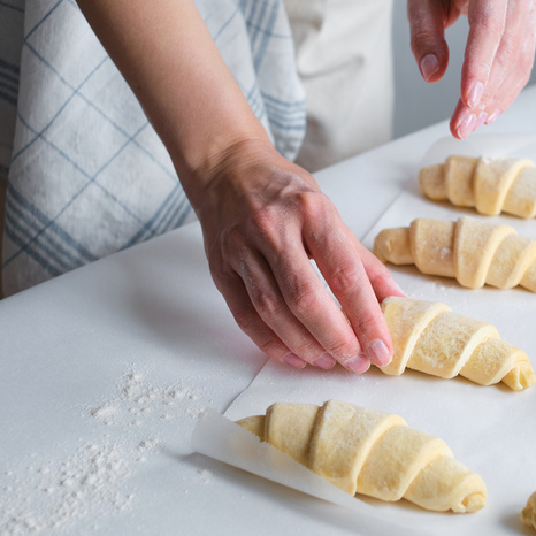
Operator: What distance is there between the rolled dough croissant at pixel (370, 453) and point (529, 301) (inches)? Format: JSON
Robot: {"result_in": 6.8}
Operator: which one closer to camera, point (146, 291) or the rolled dough croissant at pixel (370, 453)? Format: JSON
Robot: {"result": "rolled dough croissant at pixel (370, 453)"}
Operator: For this image, determine the depth of point (434, 314). (in inches) Format: JSON
Robot: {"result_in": 25.0}
